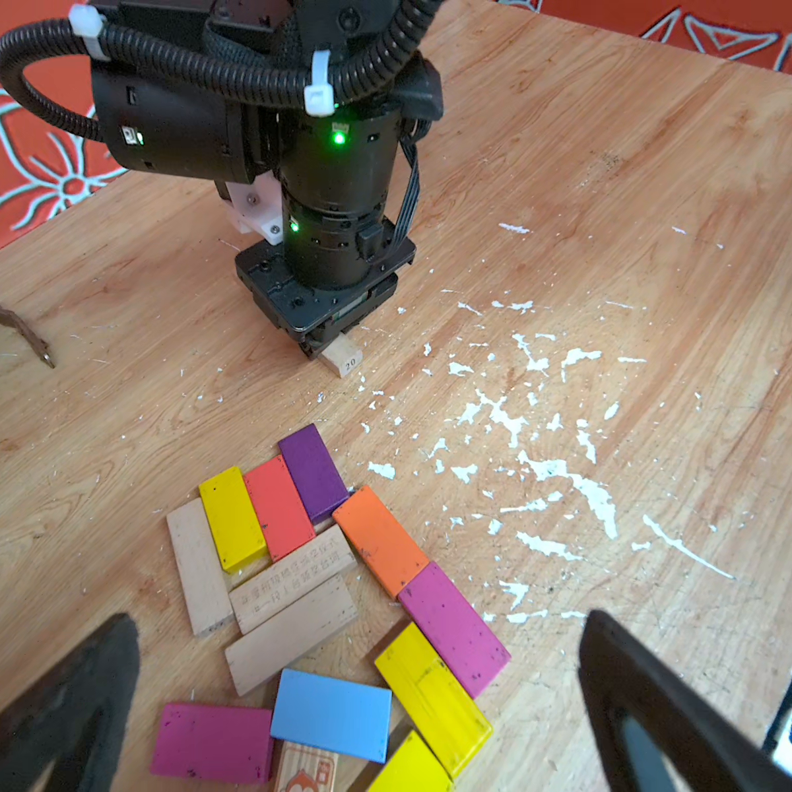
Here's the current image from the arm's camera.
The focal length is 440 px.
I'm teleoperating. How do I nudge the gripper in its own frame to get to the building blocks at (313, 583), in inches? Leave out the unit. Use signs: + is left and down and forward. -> [+1.0, +5.2, +4.9]
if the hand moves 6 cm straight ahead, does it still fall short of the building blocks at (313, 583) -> Yes.
